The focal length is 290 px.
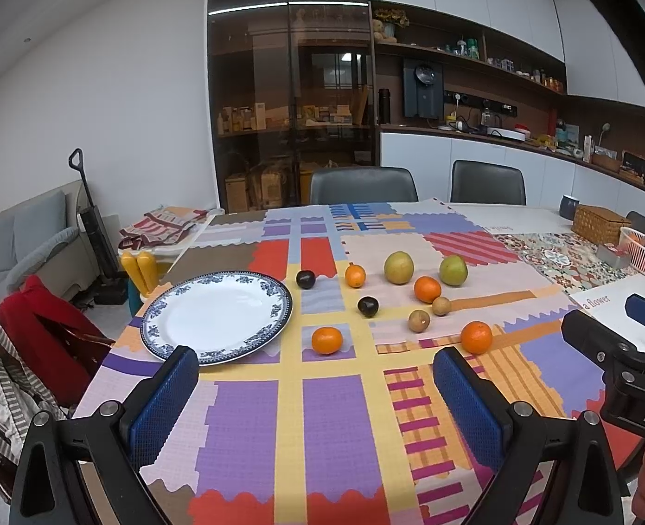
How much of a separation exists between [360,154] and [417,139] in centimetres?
35.0

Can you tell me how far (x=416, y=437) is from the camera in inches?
8.25

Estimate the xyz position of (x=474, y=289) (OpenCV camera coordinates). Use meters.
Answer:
(0.248, 0.044, 0.417)

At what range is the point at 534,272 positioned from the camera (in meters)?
0.454

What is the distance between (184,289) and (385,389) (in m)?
0.338

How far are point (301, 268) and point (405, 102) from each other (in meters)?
1.507

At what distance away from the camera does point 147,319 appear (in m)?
0.345

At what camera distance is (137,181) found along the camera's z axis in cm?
158.5

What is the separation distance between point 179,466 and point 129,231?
154.3 cm

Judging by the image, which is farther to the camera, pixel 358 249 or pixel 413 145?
pixel 413 145

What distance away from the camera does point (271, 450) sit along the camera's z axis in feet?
0.671

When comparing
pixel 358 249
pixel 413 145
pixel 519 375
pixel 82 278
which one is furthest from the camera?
pixel 82 278

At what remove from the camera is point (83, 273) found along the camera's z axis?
1555 millimetres

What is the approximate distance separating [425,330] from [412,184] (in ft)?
2.355

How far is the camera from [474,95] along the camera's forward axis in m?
1.513

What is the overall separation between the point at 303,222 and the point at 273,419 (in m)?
0.557

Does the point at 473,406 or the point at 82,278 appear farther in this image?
the point at 82,278

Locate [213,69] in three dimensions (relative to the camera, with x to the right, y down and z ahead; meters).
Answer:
(-0.546, -0.983, 1.131)

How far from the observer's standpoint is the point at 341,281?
0.456 meters

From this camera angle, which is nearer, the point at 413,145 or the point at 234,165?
the point at 413,145

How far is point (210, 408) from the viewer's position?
24.1cm

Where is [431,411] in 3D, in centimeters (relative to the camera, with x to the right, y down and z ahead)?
(10.6, 14.2, 23.3)

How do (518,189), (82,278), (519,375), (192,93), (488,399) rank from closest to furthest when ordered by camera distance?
(488,399) → (519,375) → (518,189) → (192,93) → (82,278)
